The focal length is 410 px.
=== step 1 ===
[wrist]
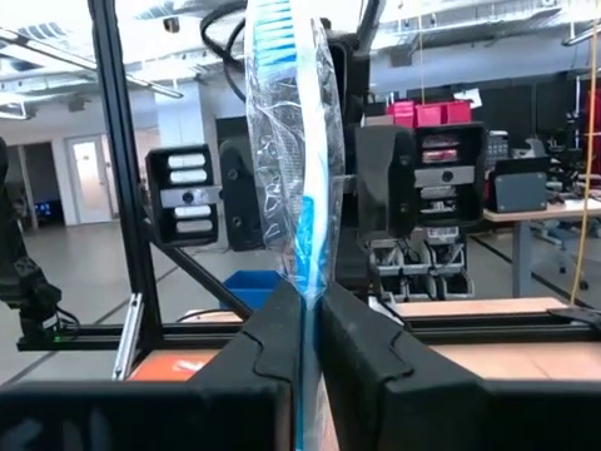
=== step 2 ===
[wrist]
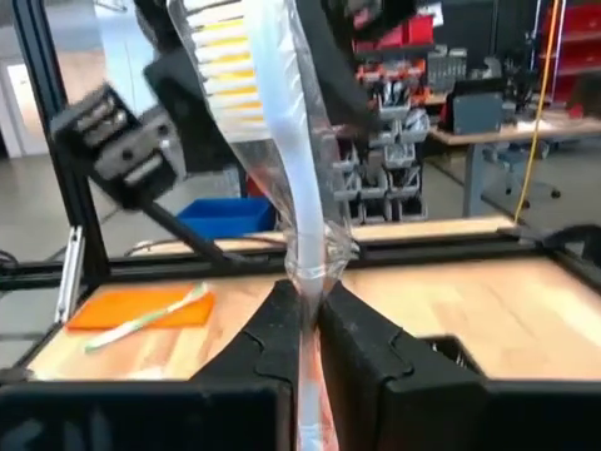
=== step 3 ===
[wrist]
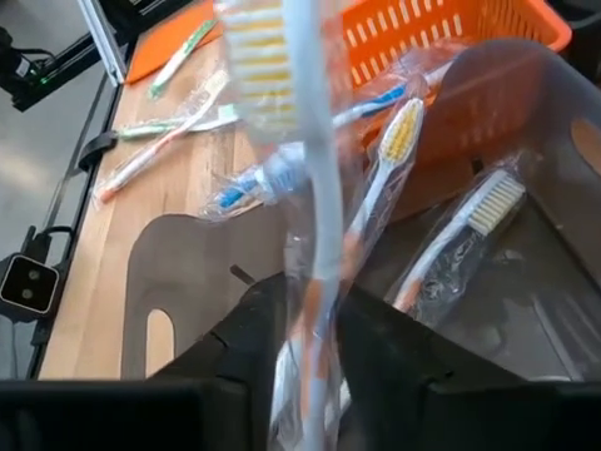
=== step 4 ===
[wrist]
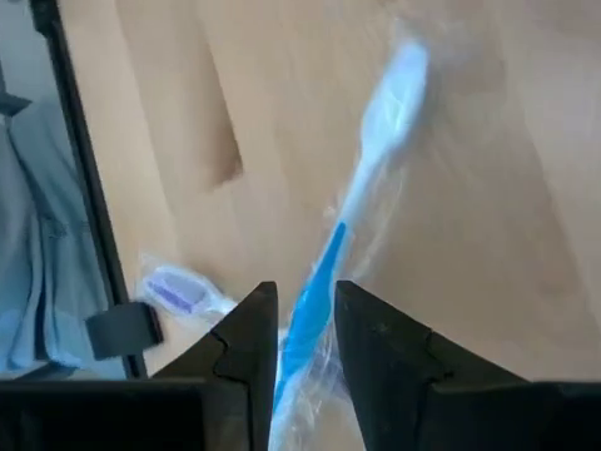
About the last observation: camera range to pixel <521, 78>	0.1 m
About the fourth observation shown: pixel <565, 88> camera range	0.1 m
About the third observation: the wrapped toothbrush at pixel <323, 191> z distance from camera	0.1 m
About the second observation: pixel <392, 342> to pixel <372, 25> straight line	0.2 m
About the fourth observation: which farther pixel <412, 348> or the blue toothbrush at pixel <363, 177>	the blue toothbrush at pixel <363, 177>
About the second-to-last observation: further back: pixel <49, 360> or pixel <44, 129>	pixel <44, 129>
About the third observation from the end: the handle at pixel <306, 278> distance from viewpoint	0.1 m
